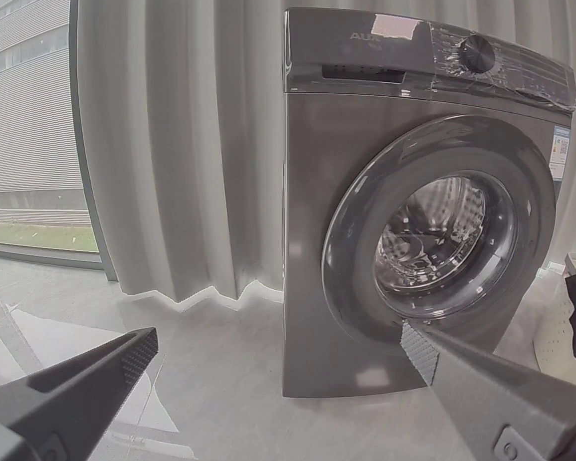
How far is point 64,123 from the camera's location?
0.90m

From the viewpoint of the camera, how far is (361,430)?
1.810ft

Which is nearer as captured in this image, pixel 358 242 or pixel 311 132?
pixel 311 132

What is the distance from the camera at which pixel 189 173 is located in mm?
797

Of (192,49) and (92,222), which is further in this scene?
(92,222)

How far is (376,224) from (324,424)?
0.53 meters

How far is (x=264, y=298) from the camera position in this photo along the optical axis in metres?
1.02

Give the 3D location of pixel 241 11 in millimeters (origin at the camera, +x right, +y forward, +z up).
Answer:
(-133, 591, 637)

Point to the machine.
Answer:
(415, 217)

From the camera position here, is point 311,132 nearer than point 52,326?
Yes

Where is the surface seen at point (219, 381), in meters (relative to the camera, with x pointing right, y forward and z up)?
(-0.190, 0.677, -0.436)

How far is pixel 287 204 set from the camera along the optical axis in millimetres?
401

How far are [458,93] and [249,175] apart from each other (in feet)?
2.11

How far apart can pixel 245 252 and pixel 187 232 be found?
218 millimetres

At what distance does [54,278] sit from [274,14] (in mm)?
1486

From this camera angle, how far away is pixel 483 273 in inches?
18.50

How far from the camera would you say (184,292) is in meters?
0.95

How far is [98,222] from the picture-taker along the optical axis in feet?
2.96
